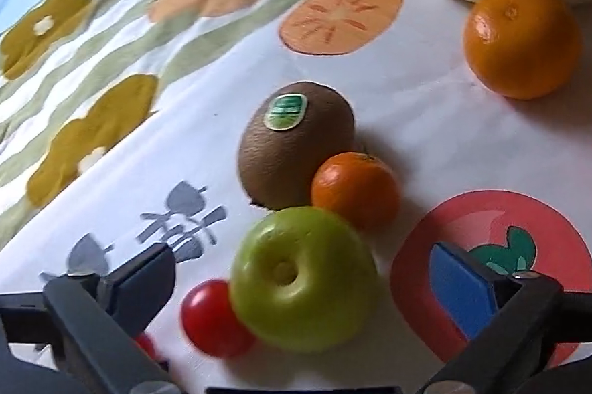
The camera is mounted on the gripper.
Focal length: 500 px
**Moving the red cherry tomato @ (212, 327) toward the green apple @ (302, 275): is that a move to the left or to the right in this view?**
right

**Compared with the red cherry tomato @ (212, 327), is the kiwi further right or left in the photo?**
right

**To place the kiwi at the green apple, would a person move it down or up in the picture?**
down

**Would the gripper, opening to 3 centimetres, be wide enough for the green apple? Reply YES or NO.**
NO

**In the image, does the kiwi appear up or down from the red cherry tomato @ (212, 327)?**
up

